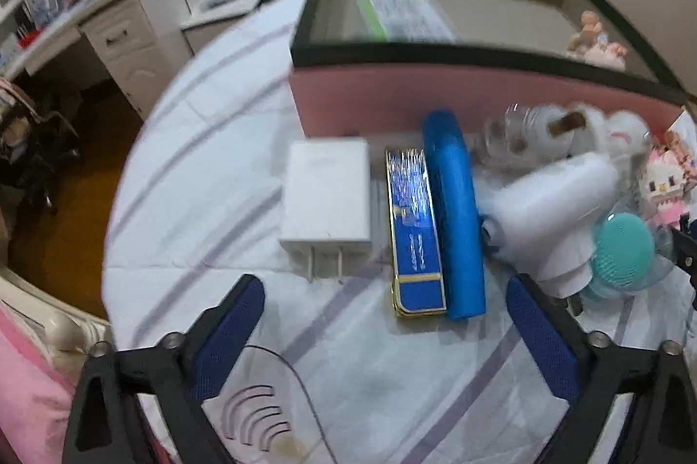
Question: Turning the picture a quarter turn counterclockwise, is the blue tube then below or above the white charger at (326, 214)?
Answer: Above

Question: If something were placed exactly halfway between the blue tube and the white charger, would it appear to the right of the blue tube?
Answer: No

